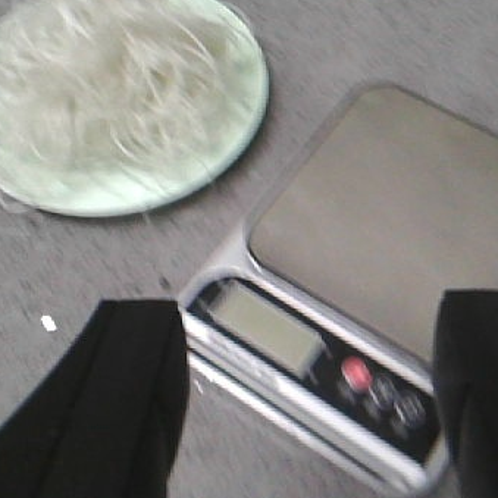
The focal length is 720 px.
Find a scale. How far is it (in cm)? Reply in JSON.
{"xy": [407, 204], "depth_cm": 38.5}
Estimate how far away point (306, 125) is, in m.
0.456
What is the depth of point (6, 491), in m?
0.072
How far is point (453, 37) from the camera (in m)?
0.503
